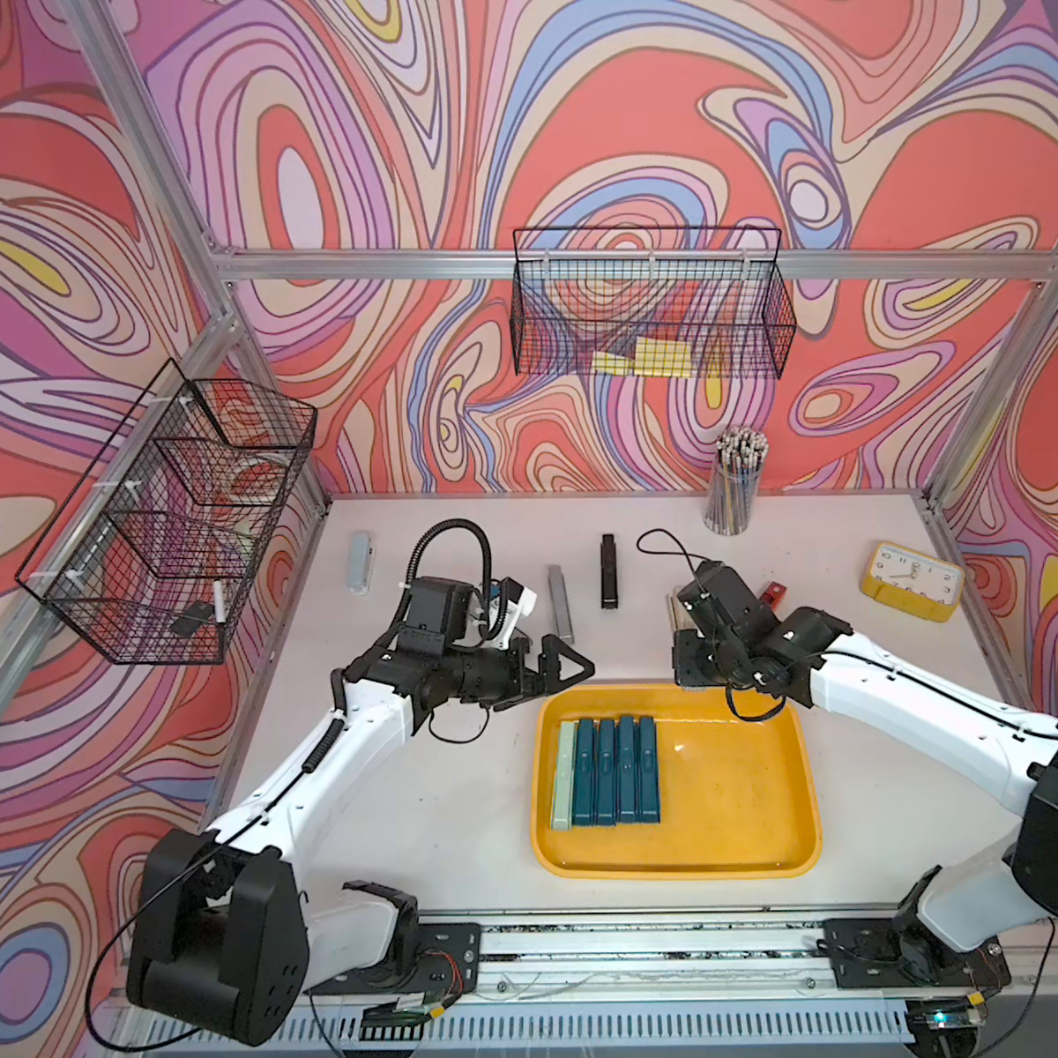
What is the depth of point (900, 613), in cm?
105.7
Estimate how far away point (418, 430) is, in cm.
116.0
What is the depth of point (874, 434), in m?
1.176
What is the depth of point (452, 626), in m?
0.672
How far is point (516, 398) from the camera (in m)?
1.113
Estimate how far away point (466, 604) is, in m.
0.685
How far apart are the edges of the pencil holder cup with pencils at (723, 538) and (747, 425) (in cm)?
20.8
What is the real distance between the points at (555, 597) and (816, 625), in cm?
53.2
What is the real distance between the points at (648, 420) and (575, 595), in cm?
34.4
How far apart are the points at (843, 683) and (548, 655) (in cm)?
30.6
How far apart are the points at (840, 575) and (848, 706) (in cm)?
60.2
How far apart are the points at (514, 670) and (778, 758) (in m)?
0.416
